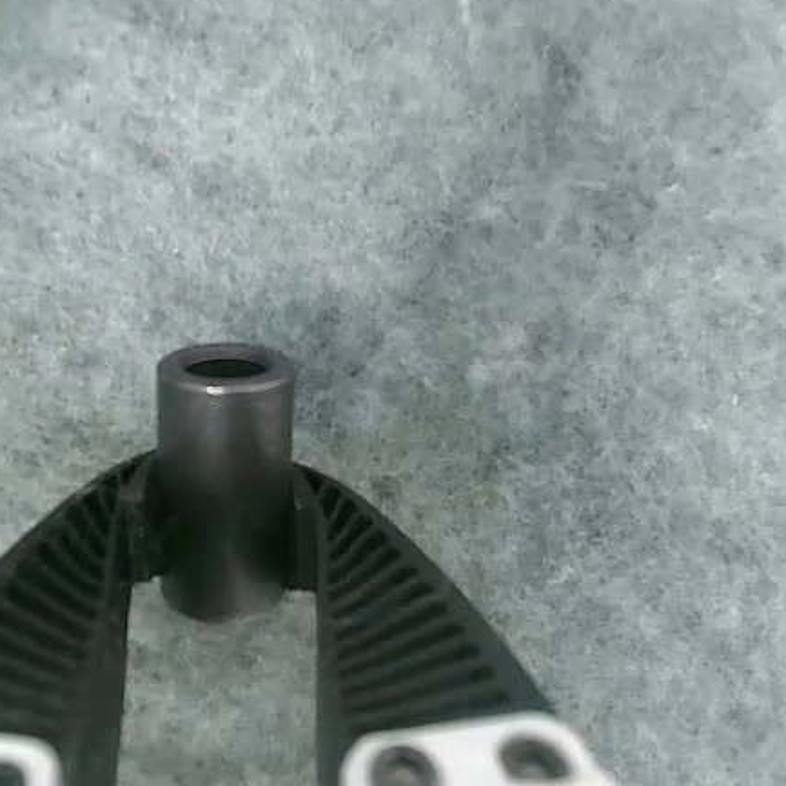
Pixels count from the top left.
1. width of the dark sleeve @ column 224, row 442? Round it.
2 cm
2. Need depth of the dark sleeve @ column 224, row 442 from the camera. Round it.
11 cm
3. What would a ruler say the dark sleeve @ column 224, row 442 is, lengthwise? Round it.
4 cm
